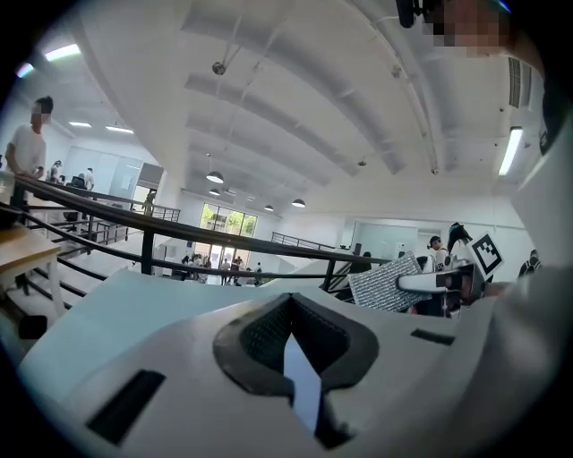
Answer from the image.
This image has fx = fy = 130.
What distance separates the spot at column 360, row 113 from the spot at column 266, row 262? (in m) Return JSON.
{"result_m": 7.06}
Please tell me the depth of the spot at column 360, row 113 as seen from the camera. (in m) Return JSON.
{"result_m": 2.14}
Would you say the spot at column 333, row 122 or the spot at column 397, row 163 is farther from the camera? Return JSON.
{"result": "spot at column 397, row 163"}
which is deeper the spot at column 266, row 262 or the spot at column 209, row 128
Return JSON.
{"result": "spot at column 266, row 262"}
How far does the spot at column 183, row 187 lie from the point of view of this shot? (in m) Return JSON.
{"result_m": 5.62}
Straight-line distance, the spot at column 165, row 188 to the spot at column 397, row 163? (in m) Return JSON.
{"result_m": 7.90}
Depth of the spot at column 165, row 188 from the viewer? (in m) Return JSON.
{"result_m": 3.87}
